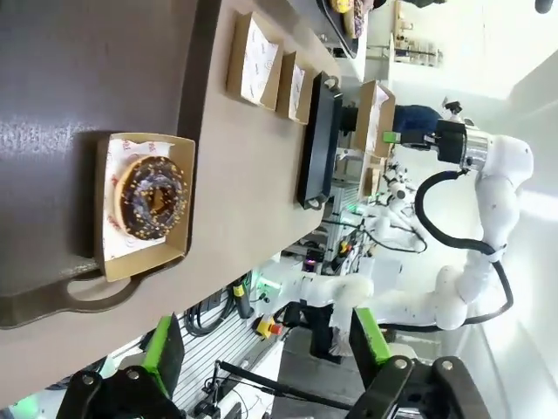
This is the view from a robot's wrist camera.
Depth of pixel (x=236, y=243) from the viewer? 58.9cm from the camera.
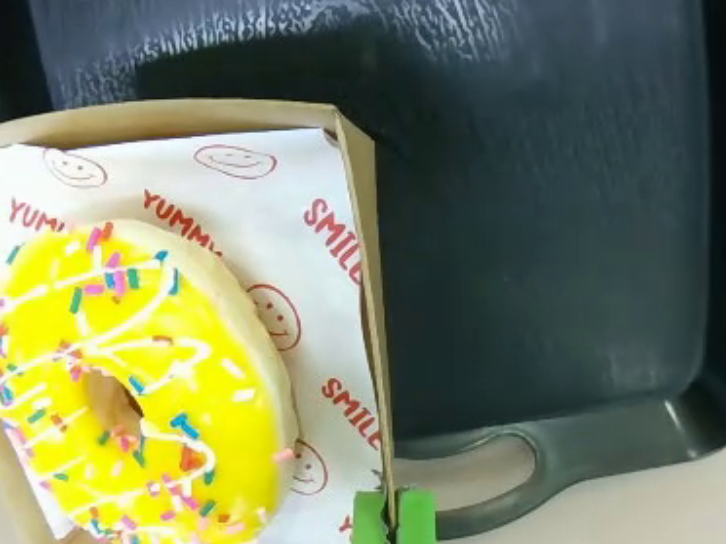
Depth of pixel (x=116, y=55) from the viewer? 24.6cm from the camera.
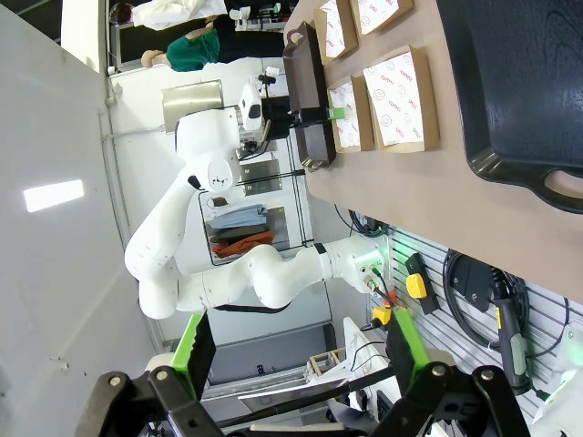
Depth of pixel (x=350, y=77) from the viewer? 57.7cm from the camera.
